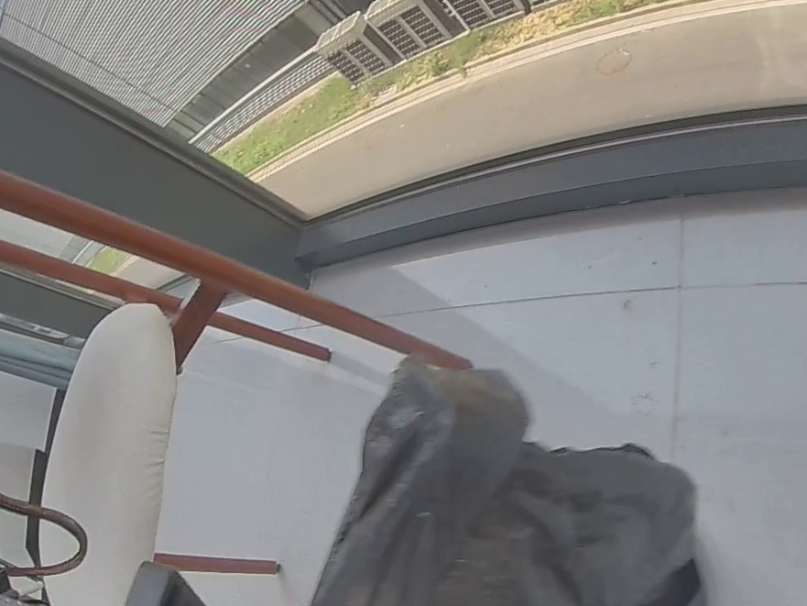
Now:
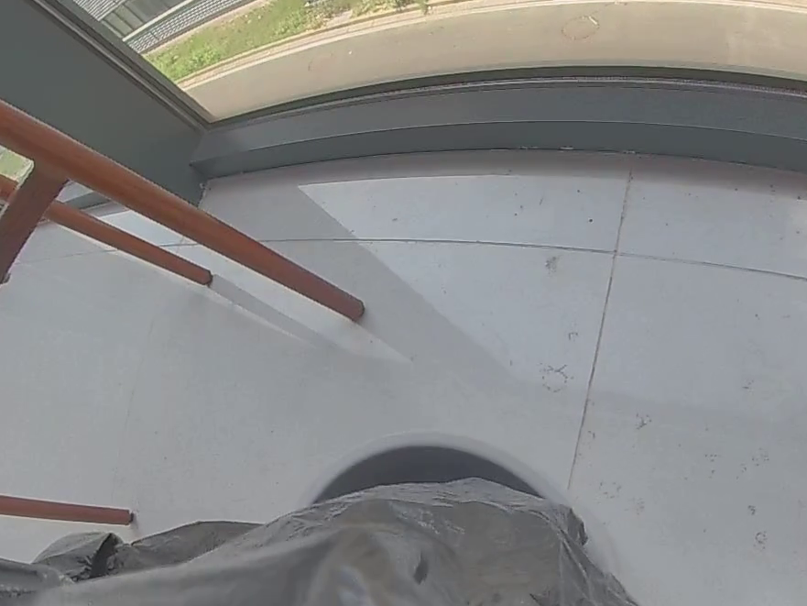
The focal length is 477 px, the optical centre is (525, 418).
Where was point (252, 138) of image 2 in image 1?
[346, 231]
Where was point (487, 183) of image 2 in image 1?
[560, 243]
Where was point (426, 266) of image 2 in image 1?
[519, 322]
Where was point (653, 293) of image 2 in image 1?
[719, 318]
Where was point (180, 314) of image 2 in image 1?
[304, 389]
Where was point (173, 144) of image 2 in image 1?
[277, 242]
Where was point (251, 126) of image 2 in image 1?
[343, 220]
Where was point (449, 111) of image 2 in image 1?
[517, 186]
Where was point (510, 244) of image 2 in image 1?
[589, 293]
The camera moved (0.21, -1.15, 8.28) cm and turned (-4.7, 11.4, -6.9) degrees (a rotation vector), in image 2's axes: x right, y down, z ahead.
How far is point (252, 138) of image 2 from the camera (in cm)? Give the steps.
Same point in image 1: (346, 231)
Lens distortion: too large to triangulate
Depth ≈ 65.2 cm
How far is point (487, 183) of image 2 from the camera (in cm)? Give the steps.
Same point in image 1: (560, 243)
Lens distortion: too large to triangulate
Depth ≈ 57.6 cm
